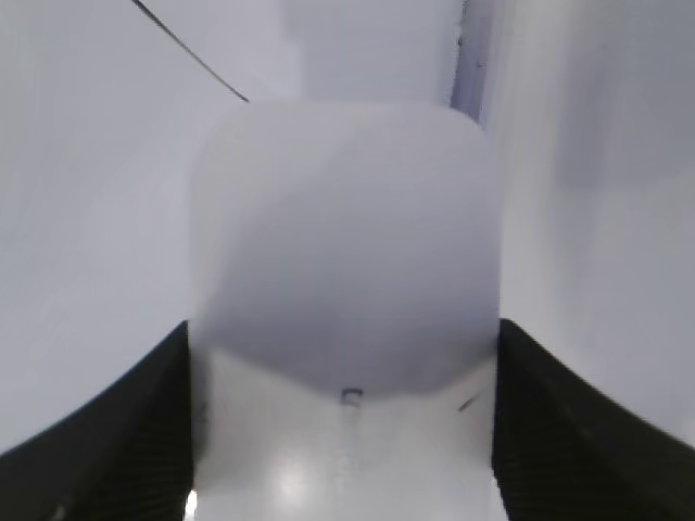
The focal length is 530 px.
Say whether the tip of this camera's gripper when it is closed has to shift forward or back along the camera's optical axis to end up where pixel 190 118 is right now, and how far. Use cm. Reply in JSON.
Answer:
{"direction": "forward", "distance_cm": 11.5}

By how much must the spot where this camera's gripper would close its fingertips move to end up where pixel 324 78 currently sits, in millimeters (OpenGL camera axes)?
(-10, 98, -118)

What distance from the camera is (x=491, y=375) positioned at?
108 millimetres

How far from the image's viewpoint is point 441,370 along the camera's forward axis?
0.341 feet

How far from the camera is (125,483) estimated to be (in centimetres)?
7.3

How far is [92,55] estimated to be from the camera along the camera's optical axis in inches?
8.98

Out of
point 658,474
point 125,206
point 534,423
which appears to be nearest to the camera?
point 658,474

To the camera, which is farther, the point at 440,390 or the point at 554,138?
the point at 554,138

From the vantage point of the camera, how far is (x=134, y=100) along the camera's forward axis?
232 mm

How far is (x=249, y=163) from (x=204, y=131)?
151 mm

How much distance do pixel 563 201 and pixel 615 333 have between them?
0.260ft

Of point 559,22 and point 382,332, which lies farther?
point 559,22

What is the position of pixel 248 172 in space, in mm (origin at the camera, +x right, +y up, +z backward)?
(-19, 13, -97)

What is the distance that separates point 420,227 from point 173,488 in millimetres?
64

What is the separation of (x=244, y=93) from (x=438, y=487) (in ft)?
0.604

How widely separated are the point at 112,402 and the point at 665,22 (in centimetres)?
29.1

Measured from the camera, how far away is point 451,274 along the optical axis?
10.2 centimetres

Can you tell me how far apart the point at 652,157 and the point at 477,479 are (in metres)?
0.226

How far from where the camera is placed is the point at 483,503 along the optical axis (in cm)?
10.9

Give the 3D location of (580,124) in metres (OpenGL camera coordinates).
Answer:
(0.113, 0.057, -0.263)

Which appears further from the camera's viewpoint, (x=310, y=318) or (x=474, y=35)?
(x=474, y=35)

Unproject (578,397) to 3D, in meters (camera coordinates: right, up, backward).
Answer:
(0.036, -0.025, -0.085)

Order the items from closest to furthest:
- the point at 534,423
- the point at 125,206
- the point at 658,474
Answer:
the point at 658,474 → the point at 534,423 → the point at 125,206

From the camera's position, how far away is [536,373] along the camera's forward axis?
9.2cm

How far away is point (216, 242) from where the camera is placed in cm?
9.8

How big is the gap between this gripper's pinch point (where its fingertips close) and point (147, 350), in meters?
0.163

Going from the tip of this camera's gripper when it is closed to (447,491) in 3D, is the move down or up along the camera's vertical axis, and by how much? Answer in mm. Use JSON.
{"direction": "down", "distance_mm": 25}
